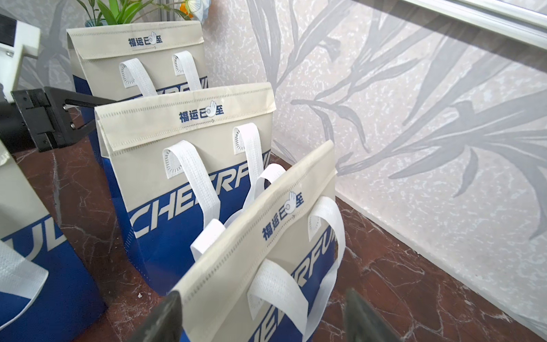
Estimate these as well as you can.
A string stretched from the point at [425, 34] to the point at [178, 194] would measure 17.7 in.
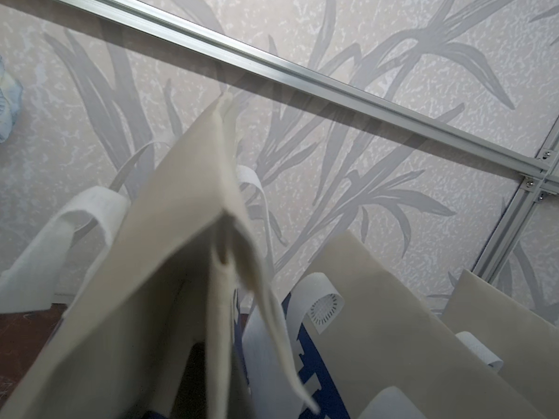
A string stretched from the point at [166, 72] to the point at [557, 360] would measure 17.9 in.
